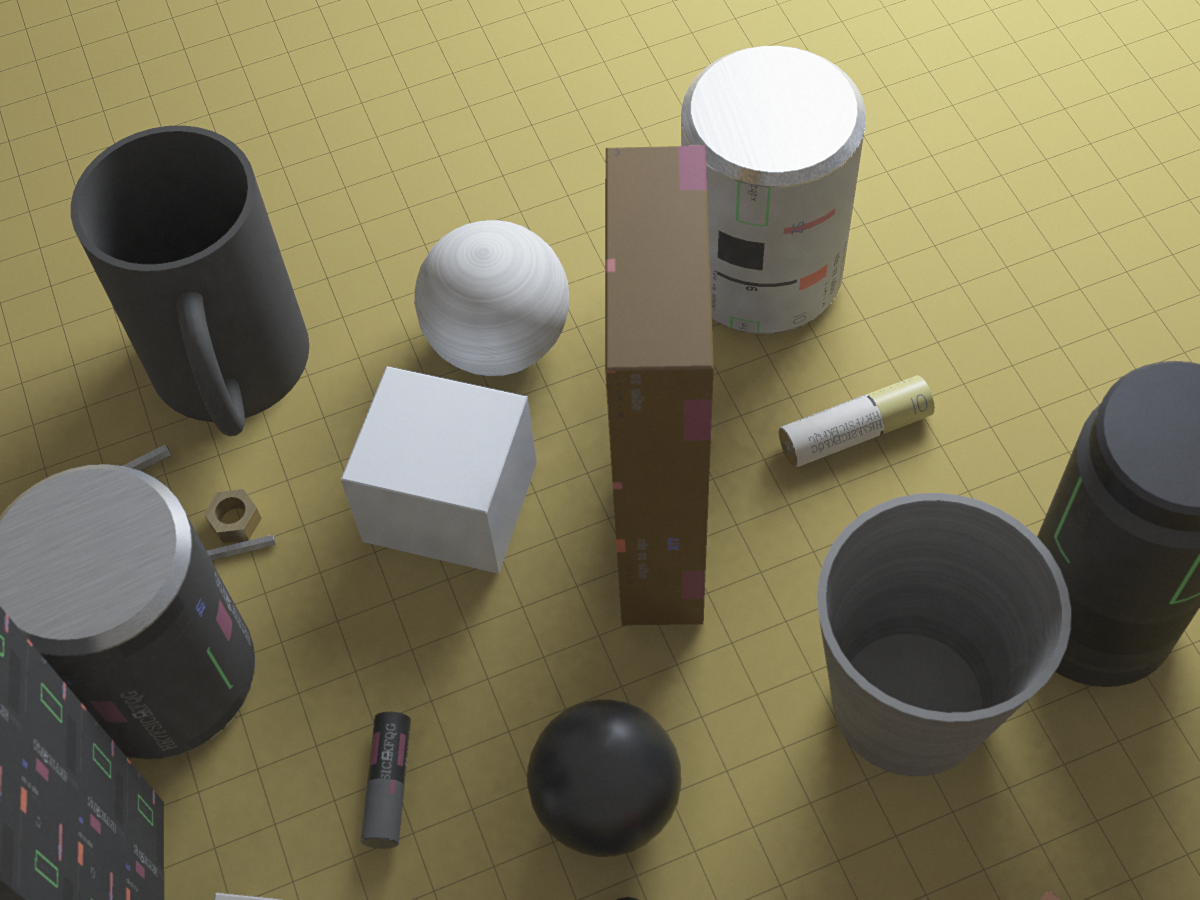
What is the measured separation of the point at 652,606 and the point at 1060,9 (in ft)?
1.30

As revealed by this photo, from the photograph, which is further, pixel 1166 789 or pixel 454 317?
pixel 454 317

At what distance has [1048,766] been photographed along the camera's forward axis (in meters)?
0.63

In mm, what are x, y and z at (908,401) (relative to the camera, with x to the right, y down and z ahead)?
(130, -20, 693)

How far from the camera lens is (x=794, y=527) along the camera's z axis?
2.246 ft

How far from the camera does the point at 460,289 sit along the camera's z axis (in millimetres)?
677

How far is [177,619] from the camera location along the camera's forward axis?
0.57 m

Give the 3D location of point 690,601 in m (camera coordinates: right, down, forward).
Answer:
(0.035, 0.059, 0.644)

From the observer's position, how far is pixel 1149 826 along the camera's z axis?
615mm

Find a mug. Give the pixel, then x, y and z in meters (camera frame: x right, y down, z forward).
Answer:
(200, 294), at (-0.156, -0.061, 0.644)

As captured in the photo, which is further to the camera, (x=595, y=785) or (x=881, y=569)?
(x=881, y=569)

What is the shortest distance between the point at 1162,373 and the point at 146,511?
350mm

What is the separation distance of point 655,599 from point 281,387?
199 millimetres

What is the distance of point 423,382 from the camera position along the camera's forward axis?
66.3 cm

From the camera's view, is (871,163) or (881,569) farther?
(871,163)

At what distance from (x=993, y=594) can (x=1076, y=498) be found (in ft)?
0.21

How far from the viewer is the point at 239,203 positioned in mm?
692

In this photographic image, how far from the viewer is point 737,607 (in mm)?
667
